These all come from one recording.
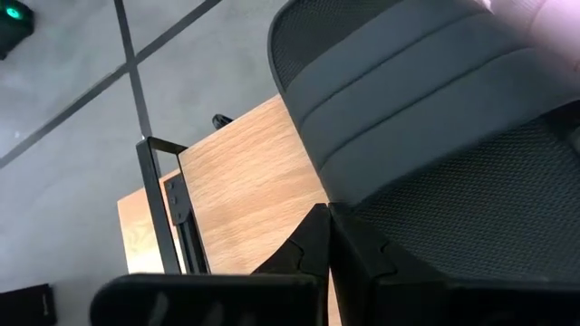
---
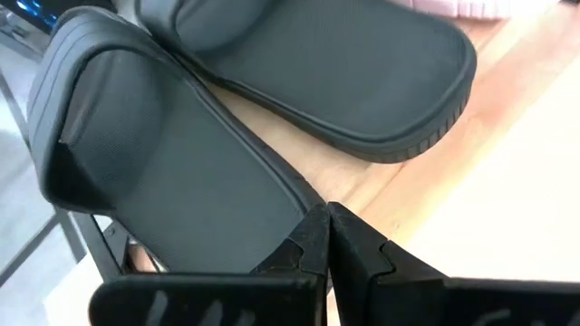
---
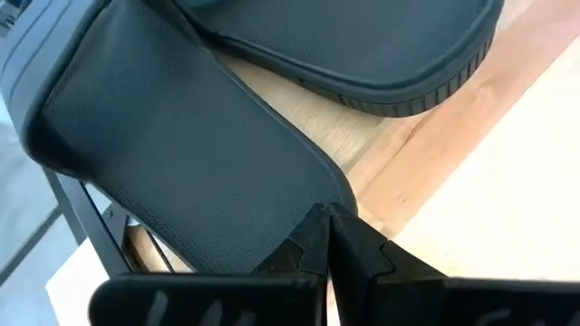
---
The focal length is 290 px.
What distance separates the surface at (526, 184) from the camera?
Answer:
Roughly 0.23 m.
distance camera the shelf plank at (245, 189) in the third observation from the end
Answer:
Roughly 0.35 m.
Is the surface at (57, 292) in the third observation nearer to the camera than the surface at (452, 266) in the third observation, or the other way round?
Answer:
The surface at (452, 266) in the third observation.
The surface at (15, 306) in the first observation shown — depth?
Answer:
Roughly 1.56 m.
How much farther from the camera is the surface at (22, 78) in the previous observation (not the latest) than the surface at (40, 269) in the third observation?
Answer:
0.61 m.
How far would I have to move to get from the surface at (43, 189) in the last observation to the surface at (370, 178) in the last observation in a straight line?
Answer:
Roughly 2.09 m.
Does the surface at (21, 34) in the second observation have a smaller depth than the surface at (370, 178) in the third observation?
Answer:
No.
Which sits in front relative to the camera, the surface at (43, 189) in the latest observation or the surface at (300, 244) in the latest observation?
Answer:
The surface at (300, 244) in the latest observation.
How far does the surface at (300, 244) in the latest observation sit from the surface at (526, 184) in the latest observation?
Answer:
Roughly 0.25 m.
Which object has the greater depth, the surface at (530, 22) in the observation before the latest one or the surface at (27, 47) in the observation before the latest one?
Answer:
The surface at (27, 47) in the observation before the latest one.
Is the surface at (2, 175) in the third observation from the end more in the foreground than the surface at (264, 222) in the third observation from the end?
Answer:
No.
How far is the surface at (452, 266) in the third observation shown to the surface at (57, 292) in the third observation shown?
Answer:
Roughly 0.46 m.
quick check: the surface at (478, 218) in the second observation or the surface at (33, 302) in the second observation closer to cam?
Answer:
The surface at (478, 218) in the second observation.
